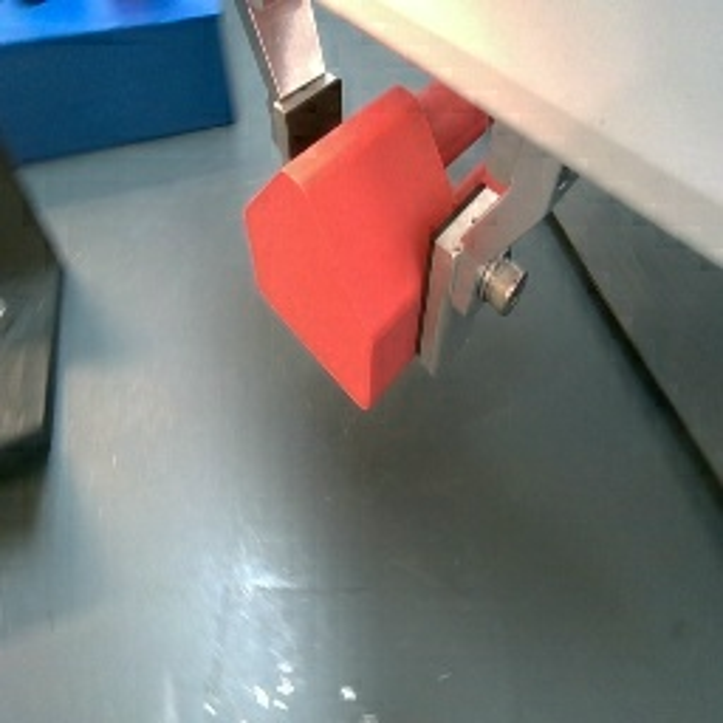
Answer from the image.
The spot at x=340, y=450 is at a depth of 7 in.
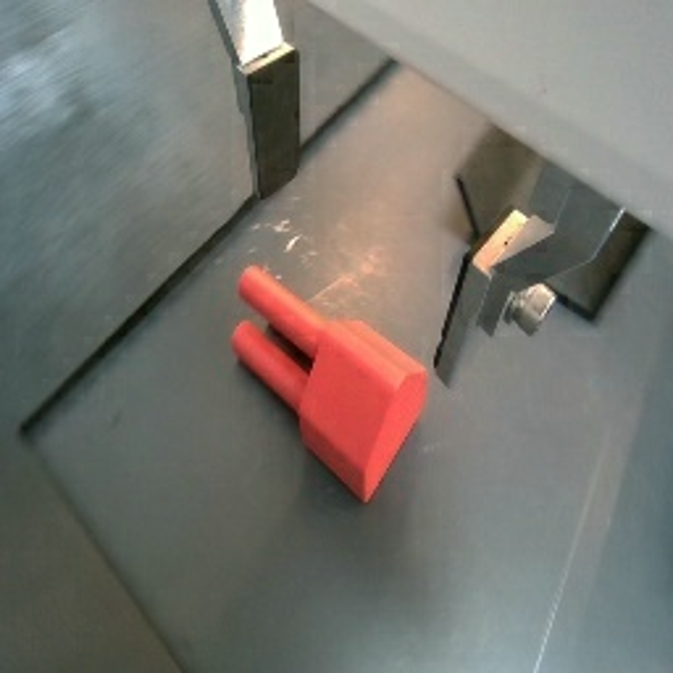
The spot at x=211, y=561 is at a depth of 8 in.
